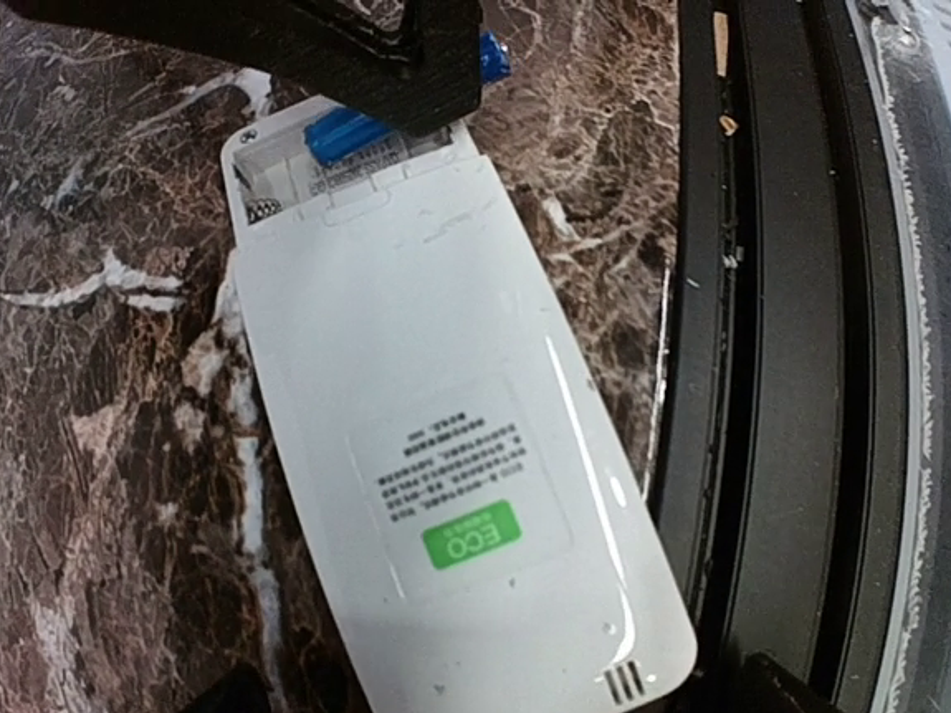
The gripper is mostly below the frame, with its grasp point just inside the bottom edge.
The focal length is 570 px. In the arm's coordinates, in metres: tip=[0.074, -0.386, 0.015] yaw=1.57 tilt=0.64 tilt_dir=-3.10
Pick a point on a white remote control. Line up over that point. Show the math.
White remote control: at (452, 497)
Going straight down, the gripper lands at: (502, 699)
Gap right in the picture ≈ -0.007 m
Gap up in the picture ≈ 0.037 m
Picture right, in the arm's axes = (cos(yaw), sin(yaw)) = (cos(1.57), sin(1.57)) = (0.001, 1.000)
Picture up, in the arm's axes = (-sin(yaw), cos(yaw)) = (-1.000, 0.001)
Move = gap right × picture right + gap up × picture up = -0.007 × (0.001, 1.000) + 0.037 × (-1.000, 0.001) = (-0.037, -0.007) m
New position = tip + move = (0.074, -0.386) + (-0.037, -0.007) = (0.037, -0.393) m
Length of the move = √((-0.037)² + (-0.007)²) = 0.038 m
Lined up before the move (within 0.02 m)? 0.038 ≥ 0.02, so no
